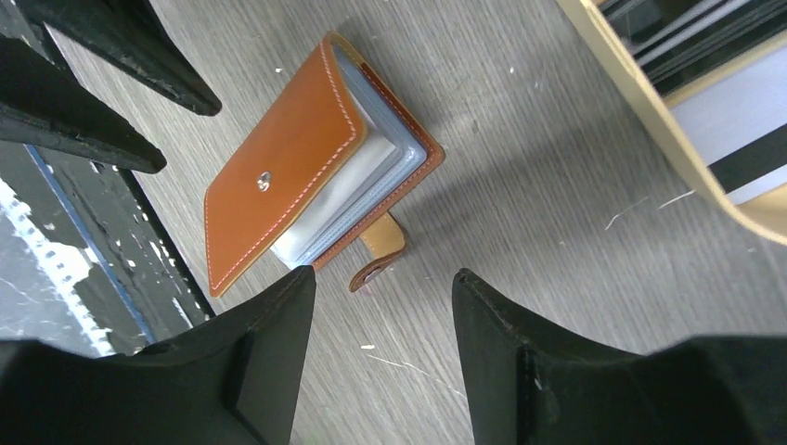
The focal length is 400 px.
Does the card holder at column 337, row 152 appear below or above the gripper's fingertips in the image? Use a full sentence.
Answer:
The card holder at column 337, row 152 appears above the gripper's fingertips in the image.
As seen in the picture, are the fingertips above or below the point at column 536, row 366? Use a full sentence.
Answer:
In the picture, the fingertips are above the point at column 536, row 366.
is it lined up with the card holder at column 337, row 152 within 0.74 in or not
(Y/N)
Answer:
N
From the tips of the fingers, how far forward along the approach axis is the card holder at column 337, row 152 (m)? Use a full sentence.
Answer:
Depth-wise, along the approach, the card holder at column 337, row 152 lies in front of the fingers by 0.02 m.
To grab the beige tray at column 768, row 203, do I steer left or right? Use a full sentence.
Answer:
To bring the tool in line with the beige tray at column 768, row 203, nudge it right.
